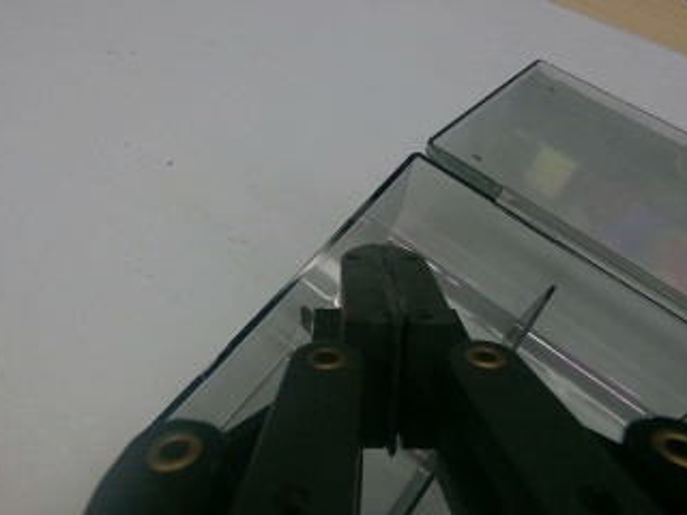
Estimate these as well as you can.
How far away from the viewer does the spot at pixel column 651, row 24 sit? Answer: 278 millimeters
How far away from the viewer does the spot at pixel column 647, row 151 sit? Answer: 225 millimeters
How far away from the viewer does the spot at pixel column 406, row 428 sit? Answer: 80 millimeters
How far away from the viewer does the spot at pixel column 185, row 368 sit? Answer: 165 millimeters
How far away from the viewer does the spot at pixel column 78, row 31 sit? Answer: 250 millimeters
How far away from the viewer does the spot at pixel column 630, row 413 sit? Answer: 163 millimeters
